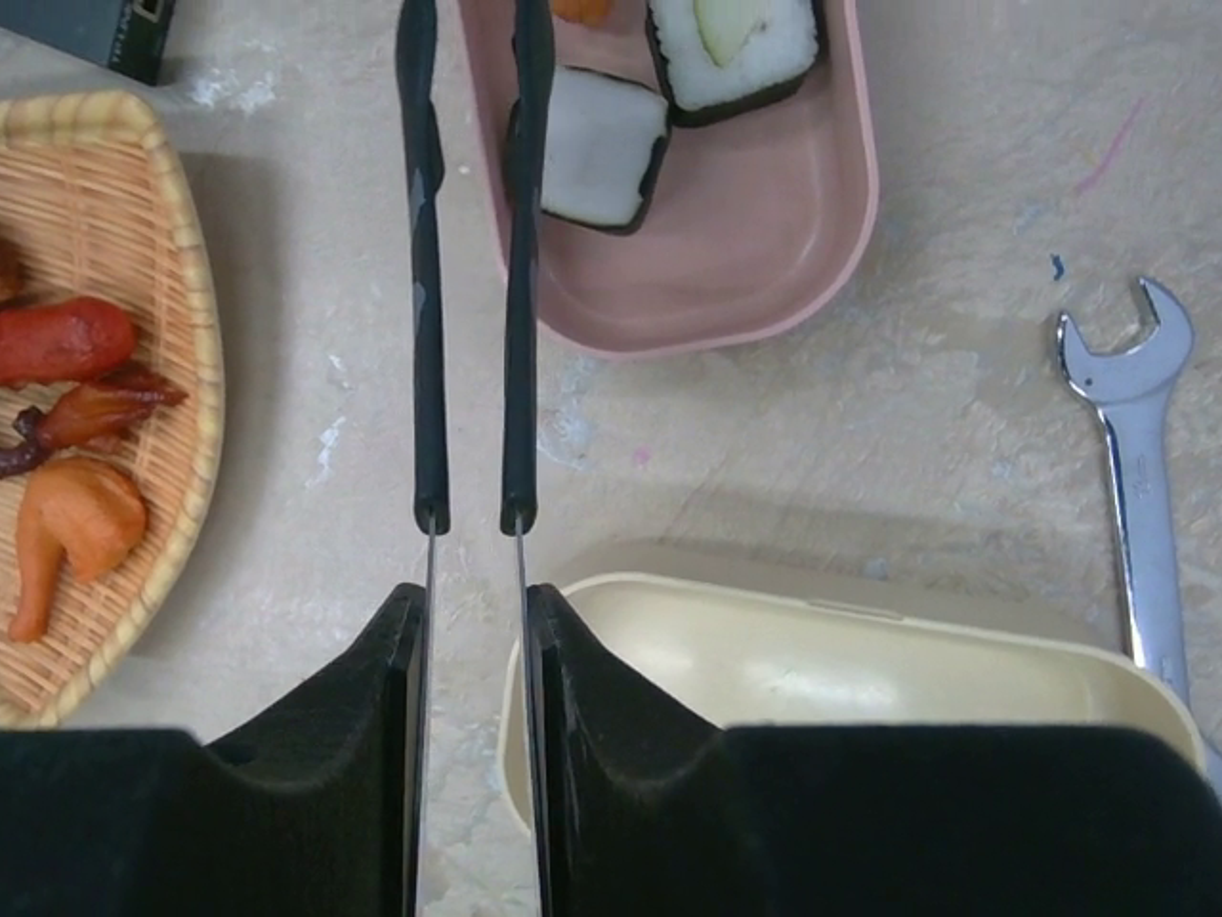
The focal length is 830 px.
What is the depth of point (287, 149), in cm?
28.5
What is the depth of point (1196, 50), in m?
0.225
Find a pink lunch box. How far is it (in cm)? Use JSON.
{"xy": [791, 249], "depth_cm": 25.1}
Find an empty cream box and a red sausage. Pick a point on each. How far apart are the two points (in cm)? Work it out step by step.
Empty cream box: pixel (848, 660), depth ≈ 27.1 cm
Red sausage: pixel (18, 344), depth ≈ 28.0 cm
Offset in the image plane ≈ 29.8 cm
Depth offset = 28.0 - 27.1 = 0.9 cm
Total distance = √(offset in the image plane² + depth offset²) = √(29.8² + 0.9²) = 29.8 cm
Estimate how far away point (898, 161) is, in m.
0.246
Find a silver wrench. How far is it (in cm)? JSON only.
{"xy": [1138, 459], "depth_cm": 24.2}
